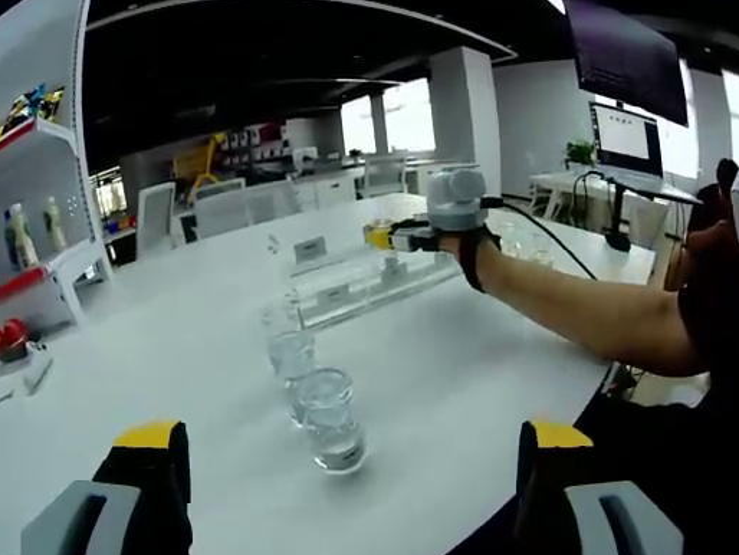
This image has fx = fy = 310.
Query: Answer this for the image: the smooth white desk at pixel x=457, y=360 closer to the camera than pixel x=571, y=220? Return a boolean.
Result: True
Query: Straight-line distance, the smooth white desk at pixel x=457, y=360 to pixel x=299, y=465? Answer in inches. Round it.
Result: I get 8 inches.
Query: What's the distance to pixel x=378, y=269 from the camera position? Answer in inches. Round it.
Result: Depth: 19 inches.
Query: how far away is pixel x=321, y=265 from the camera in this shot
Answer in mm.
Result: I'd say 469 millimetres.
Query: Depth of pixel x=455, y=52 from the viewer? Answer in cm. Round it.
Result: Maybe 355 centimetres.
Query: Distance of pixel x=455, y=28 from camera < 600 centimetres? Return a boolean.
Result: True
